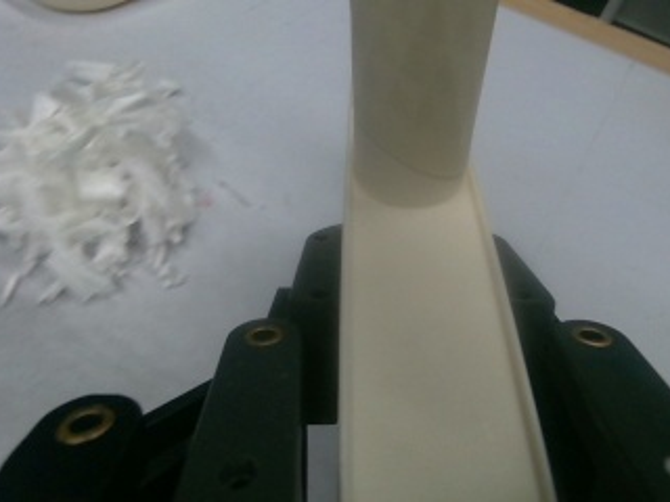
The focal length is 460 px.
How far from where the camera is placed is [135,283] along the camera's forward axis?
18.1cm

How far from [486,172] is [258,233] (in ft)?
0.412

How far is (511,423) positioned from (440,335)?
0.057ft

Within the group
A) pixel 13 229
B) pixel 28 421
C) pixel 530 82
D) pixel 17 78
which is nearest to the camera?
pixel 28 421

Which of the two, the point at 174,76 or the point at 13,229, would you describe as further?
the point at 174,76

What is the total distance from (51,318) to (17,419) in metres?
0.035

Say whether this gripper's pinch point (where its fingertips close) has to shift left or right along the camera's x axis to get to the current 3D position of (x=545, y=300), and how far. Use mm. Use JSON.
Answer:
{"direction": "right", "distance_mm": 22}

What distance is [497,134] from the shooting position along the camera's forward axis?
0.847 feet

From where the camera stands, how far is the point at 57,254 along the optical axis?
0.608 feet

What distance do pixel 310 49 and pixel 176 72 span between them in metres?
0.084

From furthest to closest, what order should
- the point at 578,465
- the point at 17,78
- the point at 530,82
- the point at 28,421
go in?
the point at 530,82, the point at 17,78, the point at 28,421, the point at 578,465

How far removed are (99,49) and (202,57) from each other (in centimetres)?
5.7

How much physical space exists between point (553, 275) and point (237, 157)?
16.1cm

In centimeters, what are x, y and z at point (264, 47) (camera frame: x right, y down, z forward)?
(-4.4, -12.9, 29.0)

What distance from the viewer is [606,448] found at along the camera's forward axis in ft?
0.169

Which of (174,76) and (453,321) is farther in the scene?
(174,76)

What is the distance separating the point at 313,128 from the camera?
0.807ft

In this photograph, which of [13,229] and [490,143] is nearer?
[13,229]

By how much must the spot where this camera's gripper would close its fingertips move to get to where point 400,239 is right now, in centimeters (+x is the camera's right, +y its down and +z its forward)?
(-0.4, -0.9, -2.3)

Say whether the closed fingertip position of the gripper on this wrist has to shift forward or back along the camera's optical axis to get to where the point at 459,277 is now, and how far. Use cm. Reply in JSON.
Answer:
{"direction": "back", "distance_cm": 2.9}

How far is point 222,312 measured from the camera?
177 millimetres

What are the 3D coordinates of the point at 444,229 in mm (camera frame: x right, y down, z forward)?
(22, -4, 90)

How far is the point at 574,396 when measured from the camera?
0.061 meters

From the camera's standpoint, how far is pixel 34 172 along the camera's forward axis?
0.210 m

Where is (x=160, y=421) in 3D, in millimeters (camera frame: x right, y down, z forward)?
(-25, 25, 67)

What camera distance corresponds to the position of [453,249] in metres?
0.086

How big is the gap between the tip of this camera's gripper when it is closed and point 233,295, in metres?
0.091
